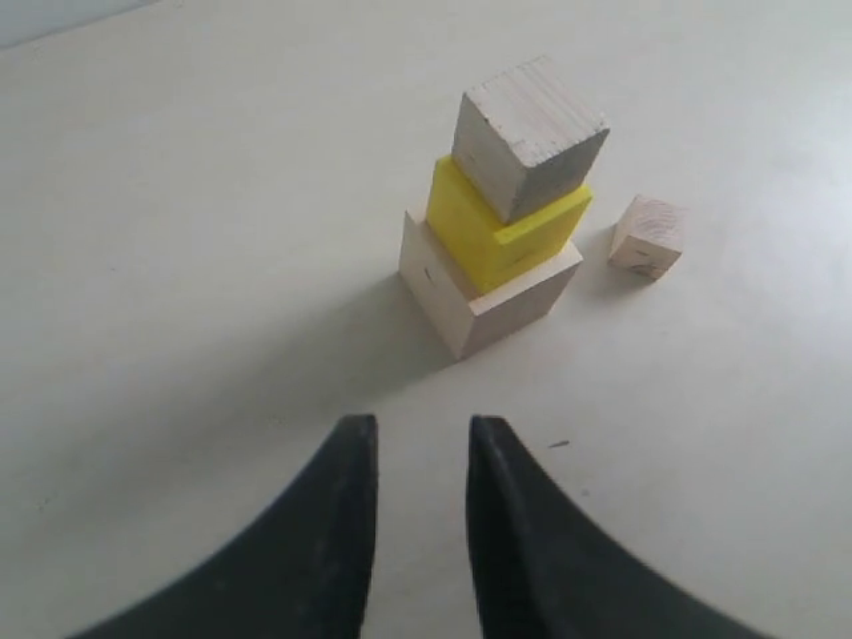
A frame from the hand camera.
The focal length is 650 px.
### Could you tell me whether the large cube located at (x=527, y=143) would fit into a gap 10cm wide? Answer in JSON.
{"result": true}

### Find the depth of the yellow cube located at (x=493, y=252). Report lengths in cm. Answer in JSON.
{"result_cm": 33.3}

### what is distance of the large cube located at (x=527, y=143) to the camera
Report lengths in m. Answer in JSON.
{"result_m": 0.288}

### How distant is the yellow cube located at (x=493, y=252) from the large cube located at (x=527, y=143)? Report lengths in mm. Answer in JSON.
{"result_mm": 65}

